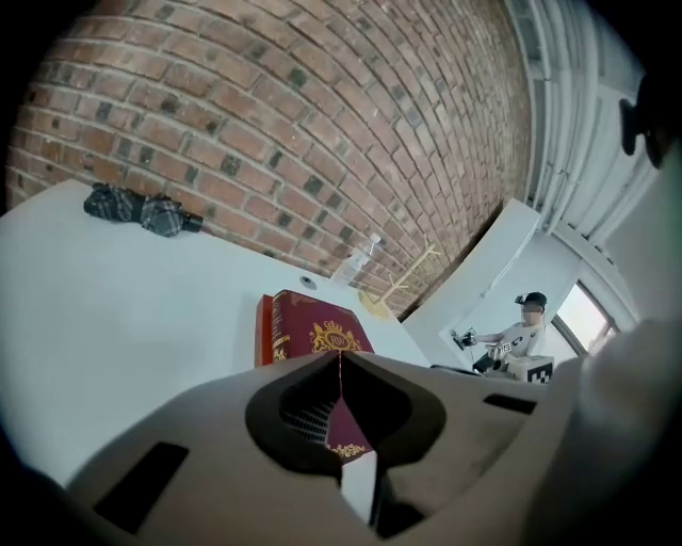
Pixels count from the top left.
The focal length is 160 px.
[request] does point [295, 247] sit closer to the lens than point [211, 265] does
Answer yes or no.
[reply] no
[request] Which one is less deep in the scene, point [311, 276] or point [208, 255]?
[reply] Closer: point [208, 255]
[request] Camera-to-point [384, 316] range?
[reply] Maybe 62.8 centimeters.
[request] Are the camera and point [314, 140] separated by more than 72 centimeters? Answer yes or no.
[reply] no
